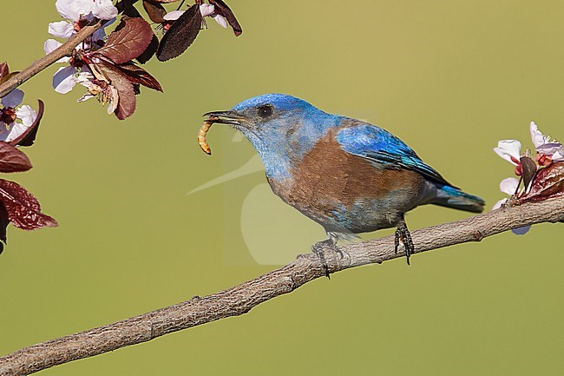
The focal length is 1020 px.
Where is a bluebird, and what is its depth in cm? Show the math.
Pixel: (340, 169)
Opposite edges: (210, 112), (481, 211)
Size in the image = √((481 − 210)² + (211 − 112)²) = 289 px
Physical size ≈ 17.7 cm
Depth = focal length × physical size ÷ size in the image = 1020 × 17.7 ÷ 289 = 62.5 cm
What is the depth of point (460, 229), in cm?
55.0
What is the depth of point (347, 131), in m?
0.660
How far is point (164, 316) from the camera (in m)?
0.497
